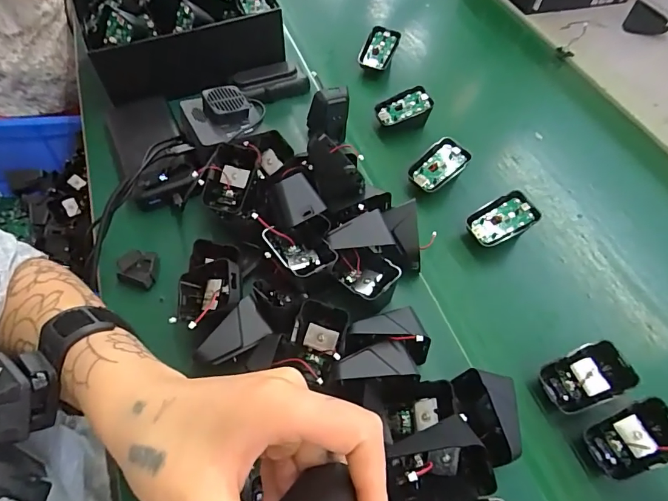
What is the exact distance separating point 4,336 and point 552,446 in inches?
16.47

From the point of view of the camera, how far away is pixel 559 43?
0.690 m

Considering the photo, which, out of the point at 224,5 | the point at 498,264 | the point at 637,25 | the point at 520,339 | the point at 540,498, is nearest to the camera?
the point at 540,498

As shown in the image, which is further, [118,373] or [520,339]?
[520,339]

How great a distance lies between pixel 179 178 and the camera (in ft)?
1.498

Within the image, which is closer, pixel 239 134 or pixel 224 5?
pixel 239 134

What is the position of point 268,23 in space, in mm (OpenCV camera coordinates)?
(-81, -283, 526)

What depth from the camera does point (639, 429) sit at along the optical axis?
346mm

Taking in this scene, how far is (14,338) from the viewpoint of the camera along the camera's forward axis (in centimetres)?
26.9

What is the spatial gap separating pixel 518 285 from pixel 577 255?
8.2cm

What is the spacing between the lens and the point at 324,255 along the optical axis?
0.383 m

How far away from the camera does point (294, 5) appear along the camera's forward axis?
1.067m

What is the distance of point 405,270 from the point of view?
41.5 cm

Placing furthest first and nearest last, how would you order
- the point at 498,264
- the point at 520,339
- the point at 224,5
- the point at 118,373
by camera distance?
1. the point at 224,5
2. the point at 498,264
3. the point at 520,339
4. the point at 118,373

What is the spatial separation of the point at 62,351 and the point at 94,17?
0.456 meters

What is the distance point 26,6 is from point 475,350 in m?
0.942

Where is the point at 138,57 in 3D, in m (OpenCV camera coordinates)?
(-0.227, -0.224, 0.490)

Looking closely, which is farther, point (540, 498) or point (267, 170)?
point (267, 170)

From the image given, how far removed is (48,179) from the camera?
2.743 feet

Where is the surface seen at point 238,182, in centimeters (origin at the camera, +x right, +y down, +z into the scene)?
(-9.9, -7.0, 43.5)

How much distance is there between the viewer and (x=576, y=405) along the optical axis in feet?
1.141

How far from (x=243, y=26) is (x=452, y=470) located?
51.5cm

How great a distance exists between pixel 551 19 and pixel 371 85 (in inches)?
16.61
